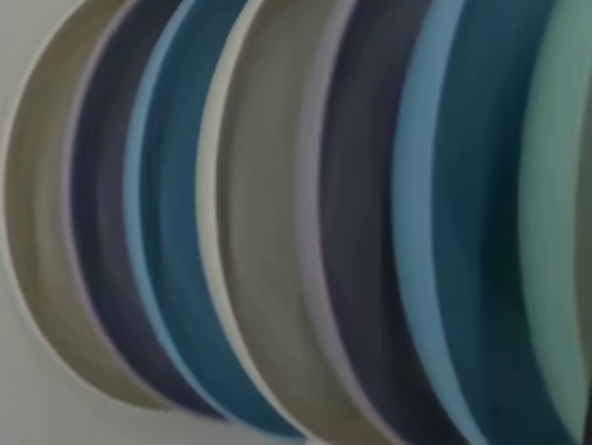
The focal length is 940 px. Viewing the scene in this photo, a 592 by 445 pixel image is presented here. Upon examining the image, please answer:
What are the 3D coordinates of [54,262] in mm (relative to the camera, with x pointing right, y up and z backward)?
(-98, -16, -386)

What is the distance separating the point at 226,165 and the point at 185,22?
5.9cm

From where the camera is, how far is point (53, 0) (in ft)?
1.624

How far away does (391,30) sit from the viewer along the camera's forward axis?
28.0cm

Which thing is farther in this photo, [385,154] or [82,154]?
[82,154]

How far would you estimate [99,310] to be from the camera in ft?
1.157

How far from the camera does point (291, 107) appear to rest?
311 mm

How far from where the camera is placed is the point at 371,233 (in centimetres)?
27.4

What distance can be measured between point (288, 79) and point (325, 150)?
0.050 metres

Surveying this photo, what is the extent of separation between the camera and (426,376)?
28.4 centimetres

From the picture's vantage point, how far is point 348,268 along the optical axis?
0.892 feet

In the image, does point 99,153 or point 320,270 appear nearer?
point 320,270

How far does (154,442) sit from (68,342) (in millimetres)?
148

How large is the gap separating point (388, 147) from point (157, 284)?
0.319 feet

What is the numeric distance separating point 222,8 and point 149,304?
0.348 feet

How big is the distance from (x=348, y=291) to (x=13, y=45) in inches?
11.12

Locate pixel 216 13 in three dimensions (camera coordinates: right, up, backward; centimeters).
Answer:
(-2.8, 7.3, -33.1)

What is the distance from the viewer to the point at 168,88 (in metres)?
0.323

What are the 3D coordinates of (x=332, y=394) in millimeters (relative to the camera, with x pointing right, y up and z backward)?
(12, -58, -315)

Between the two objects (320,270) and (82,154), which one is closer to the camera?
(320,270)

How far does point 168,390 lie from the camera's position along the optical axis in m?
0.370
